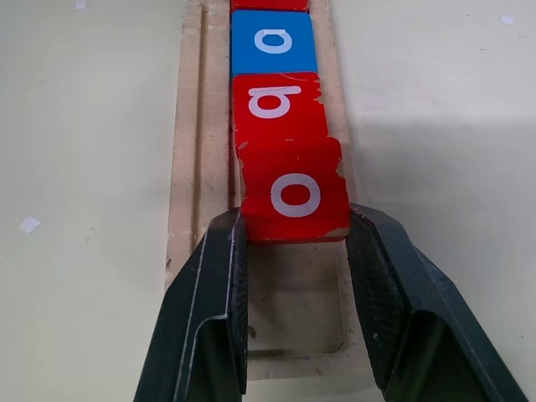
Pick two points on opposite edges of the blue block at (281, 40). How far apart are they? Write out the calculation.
Physical size ≈ 3.1 cm
Endpoints: (231, 43), (313, 39)
Apparent size = √((313 - 231)² + (43 - 39)²) = 82 px
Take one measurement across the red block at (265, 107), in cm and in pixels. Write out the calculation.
Physical size ≈ 2.9 cm
Endpoints: (233, 112), (320, 101)
Apparent size = √((320 - 233)² + (112 - 101)²) = 88 px
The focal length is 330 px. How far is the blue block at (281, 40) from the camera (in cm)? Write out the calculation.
Distance = focal length · physical size / apparent size = 330 · 3.1 / 82 = 12.5 cm
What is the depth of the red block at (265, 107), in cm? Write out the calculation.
Distance = focal length · physical size / apparent size = 330 · 2.9 / 88 = 10.9 cm
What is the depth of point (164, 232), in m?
0.105
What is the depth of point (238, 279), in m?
0.068
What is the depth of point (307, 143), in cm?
10.0
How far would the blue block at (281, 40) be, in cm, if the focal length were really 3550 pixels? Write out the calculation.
Distance = focal length · physical size / apparent size = 3550 · 3.1 / 82 = 134.2 cm
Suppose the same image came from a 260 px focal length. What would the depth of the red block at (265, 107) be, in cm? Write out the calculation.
Distance = focal length · physical size / apparent size = 260 · 2.9 / 88 = 8.6 cm
